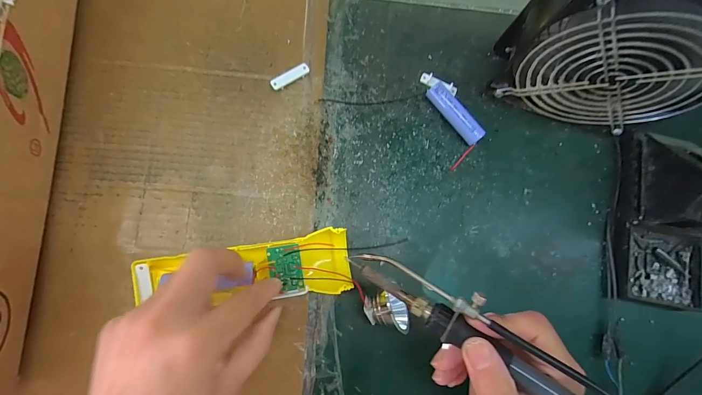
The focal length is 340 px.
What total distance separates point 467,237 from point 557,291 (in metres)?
0.09

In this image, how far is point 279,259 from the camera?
26.3 cm

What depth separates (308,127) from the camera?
11.98 inches

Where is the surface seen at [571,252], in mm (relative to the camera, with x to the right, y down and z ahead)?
(201, 50, 314)

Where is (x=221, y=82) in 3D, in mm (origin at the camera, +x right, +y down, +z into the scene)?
(-114, -101, 301)

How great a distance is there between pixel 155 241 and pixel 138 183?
0.05 m

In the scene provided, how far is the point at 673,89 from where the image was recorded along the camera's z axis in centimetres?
23.9

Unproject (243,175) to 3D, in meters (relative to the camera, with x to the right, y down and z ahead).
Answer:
(-0.091, -0.019, 0.292)

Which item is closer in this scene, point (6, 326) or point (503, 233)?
point (6, 326)

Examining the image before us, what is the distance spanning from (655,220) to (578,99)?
0.12m

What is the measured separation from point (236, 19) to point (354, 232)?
0.22 meters

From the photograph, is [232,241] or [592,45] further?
[232,241]

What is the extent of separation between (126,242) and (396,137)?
0.24 metres

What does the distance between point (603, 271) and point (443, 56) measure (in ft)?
0.81

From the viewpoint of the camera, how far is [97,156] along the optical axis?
0.920ft

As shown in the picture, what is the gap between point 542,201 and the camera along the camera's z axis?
1.041 feet

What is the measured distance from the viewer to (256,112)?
301 millimetres

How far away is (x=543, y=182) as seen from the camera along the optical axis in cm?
31.9

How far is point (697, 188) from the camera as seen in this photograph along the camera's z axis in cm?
25.8

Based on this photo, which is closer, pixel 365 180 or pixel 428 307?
pixel 428 307

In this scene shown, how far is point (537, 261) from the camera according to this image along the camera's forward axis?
12.34 inches
